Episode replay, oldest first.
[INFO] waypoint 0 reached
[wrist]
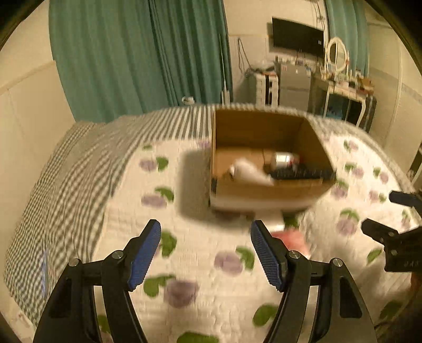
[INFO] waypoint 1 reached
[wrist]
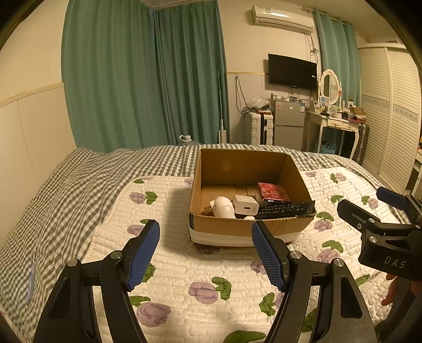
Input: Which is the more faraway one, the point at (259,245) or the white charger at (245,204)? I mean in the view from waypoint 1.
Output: white charger at (245,204)
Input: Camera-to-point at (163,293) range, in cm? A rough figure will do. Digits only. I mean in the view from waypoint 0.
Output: 17
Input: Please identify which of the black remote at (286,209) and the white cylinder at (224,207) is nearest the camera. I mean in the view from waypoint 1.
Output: black remote
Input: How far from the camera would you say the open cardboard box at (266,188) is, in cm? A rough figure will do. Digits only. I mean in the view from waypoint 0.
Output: 22
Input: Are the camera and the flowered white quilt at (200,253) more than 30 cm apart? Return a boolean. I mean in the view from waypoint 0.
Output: false
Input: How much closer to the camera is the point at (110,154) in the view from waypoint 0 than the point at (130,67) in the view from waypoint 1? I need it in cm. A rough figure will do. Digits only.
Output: 82
